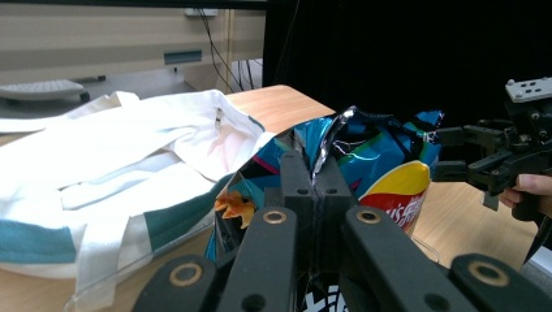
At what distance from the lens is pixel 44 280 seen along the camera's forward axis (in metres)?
0.264

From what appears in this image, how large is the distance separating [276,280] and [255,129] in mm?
307

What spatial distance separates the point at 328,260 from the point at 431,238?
1.163 feet

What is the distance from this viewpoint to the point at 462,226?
399mm

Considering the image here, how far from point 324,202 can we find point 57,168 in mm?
374

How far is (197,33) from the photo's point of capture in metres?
1.493

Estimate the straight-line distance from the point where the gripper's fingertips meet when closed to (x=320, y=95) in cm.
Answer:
166.8

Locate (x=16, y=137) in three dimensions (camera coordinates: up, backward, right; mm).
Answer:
(28, -429, -397)

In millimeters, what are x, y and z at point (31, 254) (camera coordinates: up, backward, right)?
(-67, -190, -165)

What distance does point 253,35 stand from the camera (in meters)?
1.714

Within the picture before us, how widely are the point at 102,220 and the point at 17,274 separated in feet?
0.518

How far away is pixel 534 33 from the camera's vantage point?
0.899 metres

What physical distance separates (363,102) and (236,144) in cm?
117.0

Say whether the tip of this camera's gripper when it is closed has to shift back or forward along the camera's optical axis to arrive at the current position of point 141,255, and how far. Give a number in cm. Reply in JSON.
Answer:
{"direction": "forward", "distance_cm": 10.4}

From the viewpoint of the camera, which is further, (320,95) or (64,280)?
(320,95)

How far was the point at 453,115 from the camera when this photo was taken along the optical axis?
113.2cm

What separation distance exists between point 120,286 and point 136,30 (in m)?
1.361

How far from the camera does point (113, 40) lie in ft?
4.186

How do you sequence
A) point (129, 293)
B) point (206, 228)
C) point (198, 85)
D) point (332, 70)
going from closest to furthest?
point (129, 293) → point (206, 228) → point (332, 70) → point (198, 85)

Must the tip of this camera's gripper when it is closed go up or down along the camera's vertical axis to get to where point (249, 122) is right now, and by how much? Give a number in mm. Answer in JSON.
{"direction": "up", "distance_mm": 48}

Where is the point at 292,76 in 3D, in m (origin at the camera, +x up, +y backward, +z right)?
(0.457, -1.621, 0.100)

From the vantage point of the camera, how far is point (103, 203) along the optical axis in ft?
1.114

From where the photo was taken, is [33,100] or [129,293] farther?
[33,100]

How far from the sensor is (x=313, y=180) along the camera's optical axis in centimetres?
9.4

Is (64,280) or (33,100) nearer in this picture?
(64,280)

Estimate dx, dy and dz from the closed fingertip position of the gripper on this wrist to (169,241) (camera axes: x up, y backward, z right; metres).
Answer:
(-0.065, -0.123, -0.099)

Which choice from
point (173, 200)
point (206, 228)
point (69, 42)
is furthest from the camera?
point (69, 42)
